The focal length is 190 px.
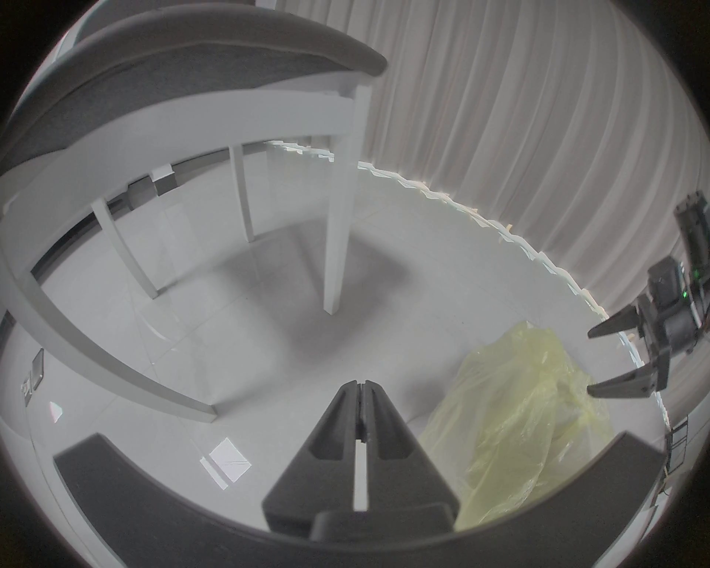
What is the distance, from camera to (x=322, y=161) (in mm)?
1293

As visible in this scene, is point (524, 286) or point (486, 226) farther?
point (486, 226)

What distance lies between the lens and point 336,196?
0.24 metres

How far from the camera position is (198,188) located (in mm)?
779

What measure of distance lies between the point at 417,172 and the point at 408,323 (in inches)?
43.79

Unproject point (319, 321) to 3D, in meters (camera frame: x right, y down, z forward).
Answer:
(-0.081, 0.082, 0.419)

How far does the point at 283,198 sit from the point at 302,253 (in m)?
0.40

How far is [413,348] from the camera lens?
0.41 metres

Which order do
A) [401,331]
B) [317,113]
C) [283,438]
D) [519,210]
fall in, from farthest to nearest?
[519,210] → [401,331] → [283,438] → [317,113]

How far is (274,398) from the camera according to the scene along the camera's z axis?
0.30m

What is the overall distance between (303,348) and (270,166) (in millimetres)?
1250

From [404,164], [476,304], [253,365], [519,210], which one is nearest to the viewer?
[253,365]

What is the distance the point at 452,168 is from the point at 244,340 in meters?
1.32

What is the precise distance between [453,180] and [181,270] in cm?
138.8

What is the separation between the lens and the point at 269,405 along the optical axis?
0.944 feet

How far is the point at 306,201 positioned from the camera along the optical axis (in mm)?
786

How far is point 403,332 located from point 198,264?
1.976 feet

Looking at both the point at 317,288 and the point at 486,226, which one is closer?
the point at 317,288

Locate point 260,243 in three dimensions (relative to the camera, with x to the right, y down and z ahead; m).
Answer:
(-0.300, -0.130, 0.556)

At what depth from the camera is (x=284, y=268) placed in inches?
19.94

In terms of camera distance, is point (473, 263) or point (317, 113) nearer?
point (317, 113)

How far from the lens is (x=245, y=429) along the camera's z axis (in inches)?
9.84

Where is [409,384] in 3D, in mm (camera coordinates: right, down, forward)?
(110, 202, 354)
